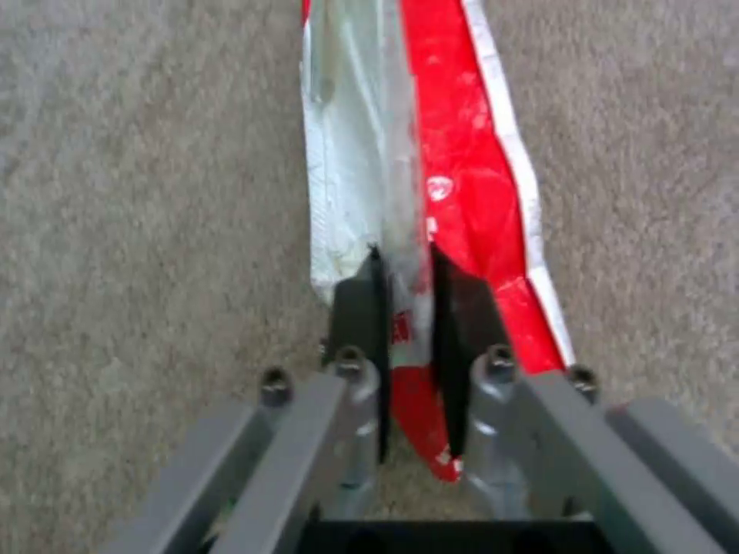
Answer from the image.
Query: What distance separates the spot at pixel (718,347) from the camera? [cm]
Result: ~13.3 cm.
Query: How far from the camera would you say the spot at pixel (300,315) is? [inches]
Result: ~4.7 in.
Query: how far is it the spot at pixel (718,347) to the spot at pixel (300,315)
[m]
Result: ~0.148 m.
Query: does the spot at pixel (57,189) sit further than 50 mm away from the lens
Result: Yes.
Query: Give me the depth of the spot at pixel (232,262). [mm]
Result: ~120 mm.
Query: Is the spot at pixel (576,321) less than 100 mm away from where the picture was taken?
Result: No.
